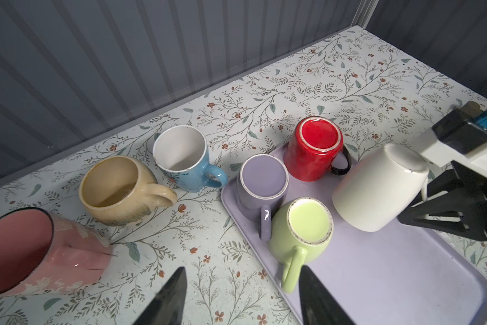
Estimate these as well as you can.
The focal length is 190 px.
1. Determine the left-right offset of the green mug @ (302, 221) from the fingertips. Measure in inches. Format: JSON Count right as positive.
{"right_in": 3.0}
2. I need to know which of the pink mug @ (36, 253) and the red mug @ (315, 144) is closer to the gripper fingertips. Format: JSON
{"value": "red mug"}
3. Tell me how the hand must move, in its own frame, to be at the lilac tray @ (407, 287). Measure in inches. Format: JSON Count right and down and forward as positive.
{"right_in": 10.1, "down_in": 7.6, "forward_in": 4.7}
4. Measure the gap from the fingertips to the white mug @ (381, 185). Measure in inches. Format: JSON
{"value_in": 9.1}
